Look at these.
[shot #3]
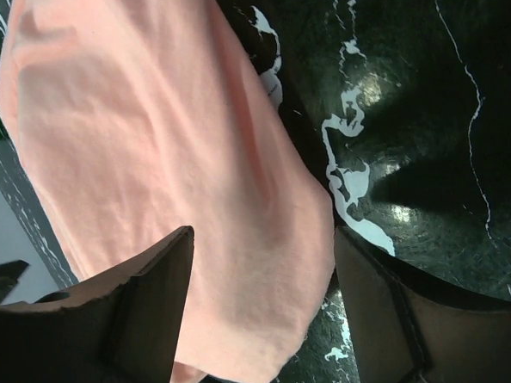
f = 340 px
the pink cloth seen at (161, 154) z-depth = 197 mm
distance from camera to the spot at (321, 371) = 243 mm
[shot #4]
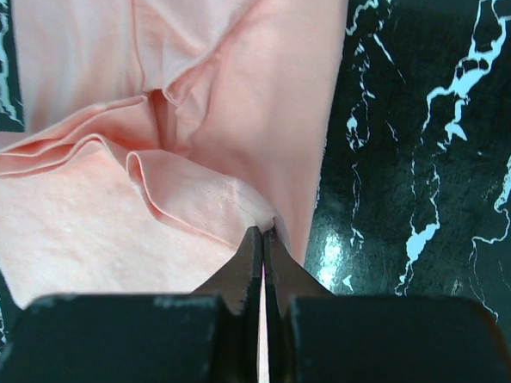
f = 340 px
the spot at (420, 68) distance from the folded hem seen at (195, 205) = 144 mm
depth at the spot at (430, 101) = 186 mm
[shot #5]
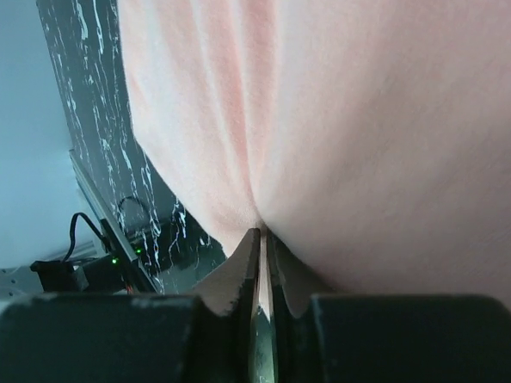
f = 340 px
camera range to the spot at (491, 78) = 73 mm
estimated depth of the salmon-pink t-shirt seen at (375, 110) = 93 mm
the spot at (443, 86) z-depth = 80 mm
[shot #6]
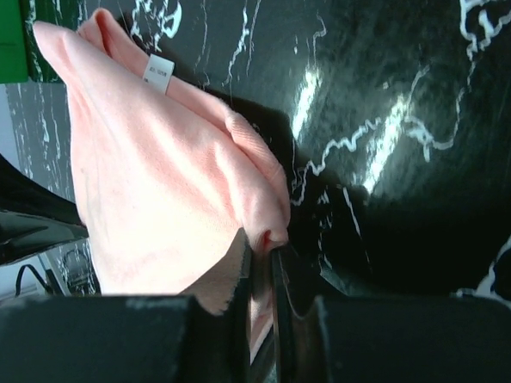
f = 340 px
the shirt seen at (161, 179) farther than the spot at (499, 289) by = 85 mm
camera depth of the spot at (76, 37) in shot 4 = 224 mm
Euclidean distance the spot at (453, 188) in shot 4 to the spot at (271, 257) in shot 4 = 144 mm
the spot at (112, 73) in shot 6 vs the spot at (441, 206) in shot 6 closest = The spot at (441, 206) in shot 6
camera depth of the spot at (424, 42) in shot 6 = 91 mm
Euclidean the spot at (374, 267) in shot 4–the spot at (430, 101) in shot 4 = 108 mm
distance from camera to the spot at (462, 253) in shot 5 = 90 mm
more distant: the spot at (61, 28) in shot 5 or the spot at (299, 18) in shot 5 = The spot at (61, 28) in shot 5
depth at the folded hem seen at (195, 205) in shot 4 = 160 mm
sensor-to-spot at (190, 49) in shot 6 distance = 172 mm
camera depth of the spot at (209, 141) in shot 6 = 155 mm
